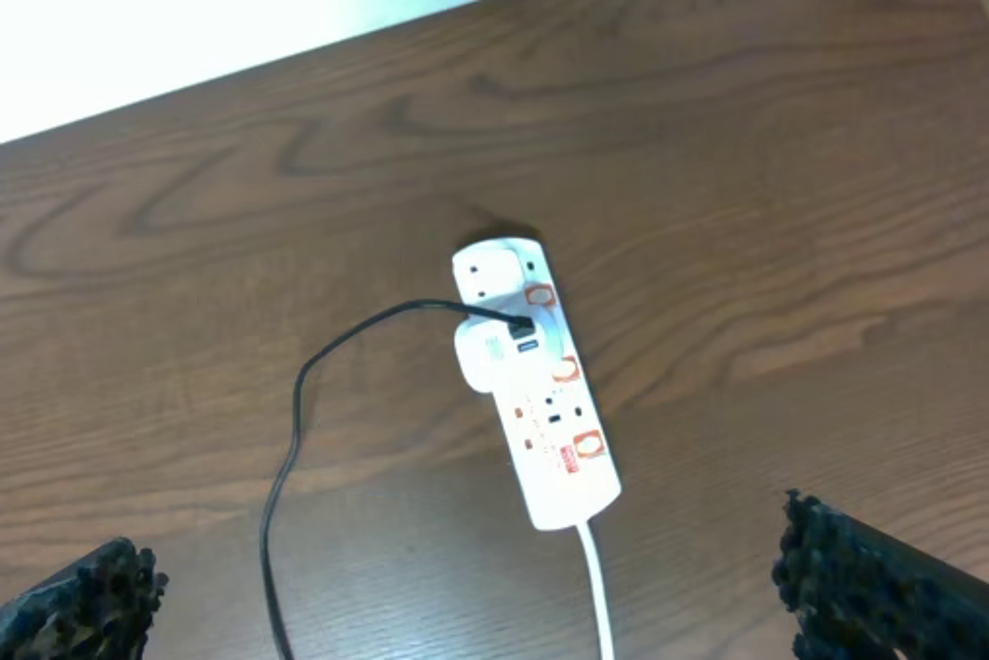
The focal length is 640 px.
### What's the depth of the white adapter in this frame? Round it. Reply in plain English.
Approximately 42 centimeters.

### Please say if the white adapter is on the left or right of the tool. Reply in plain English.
Right!

